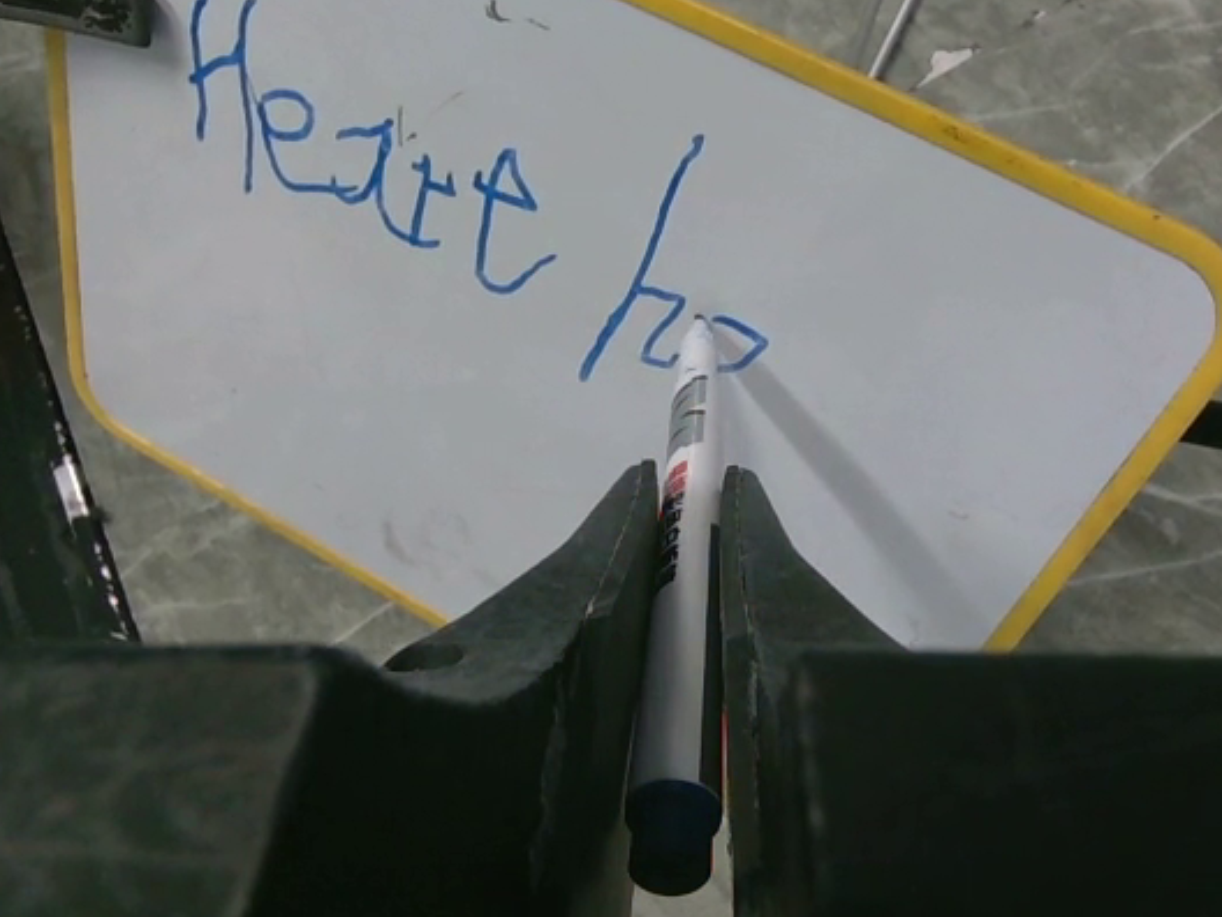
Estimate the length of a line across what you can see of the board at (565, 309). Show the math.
Actual size ≈ 29.8 cm
Edge pixels: (53, 77), (1088, 547)
Size in the image = √((1088 - 53)² + (547 - 77)²) = 1137 px
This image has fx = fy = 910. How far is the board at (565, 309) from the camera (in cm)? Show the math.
Depth = focal length × actual size / size in the image = 910 × 29.8 / 1137 = 23.9 cm
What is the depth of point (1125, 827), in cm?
3.0
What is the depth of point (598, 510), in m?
0.126
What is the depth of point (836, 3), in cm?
38.7
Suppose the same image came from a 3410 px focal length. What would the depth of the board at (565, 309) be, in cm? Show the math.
Depth = focal length × actual size / size in the image = 3410 × 29.8 / 1137 = 89.4 cm
